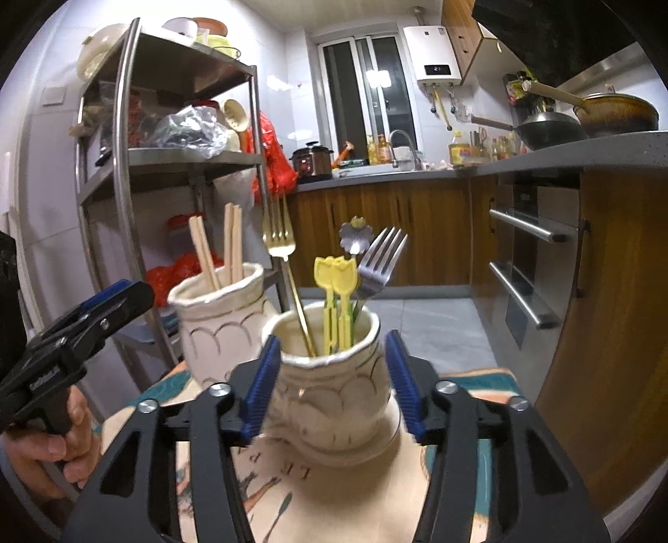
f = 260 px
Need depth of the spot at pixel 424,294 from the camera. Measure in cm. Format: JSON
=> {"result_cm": 156.2}
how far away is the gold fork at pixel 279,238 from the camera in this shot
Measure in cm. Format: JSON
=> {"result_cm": 22.0}
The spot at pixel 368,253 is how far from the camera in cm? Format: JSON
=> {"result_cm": 19.1}
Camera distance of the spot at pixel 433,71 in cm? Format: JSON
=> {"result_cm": 134.2}
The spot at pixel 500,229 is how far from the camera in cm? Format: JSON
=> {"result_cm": 83.4}
